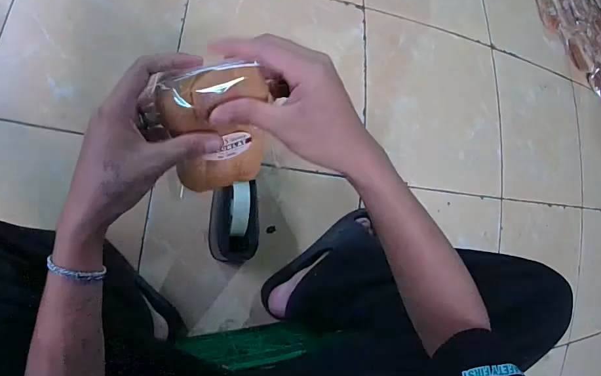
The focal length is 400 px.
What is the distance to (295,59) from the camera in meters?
0.300

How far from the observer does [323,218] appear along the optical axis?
0.778m

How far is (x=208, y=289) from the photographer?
2.305 feet

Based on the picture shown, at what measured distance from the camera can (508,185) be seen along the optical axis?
37.32 inches

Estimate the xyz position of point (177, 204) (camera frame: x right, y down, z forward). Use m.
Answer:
(-0.216, 0.032, 0.694)

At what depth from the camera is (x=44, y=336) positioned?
0.259 meters

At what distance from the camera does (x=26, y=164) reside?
607 mm

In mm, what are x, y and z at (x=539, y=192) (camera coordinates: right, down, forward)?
(672, 39, 976)

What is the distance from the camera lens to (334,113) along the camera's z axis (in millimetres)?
313

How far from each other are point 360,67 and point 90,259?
720 mm

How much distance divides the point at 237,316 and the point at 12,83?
62.9 cm

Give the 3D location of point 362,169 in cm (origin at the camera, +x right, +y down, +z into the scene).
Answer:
(5.2, -1.4, 33.2)

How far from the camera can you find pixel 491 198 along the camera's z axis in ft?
3.036

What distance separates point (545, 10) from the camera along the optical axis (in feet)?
3.609
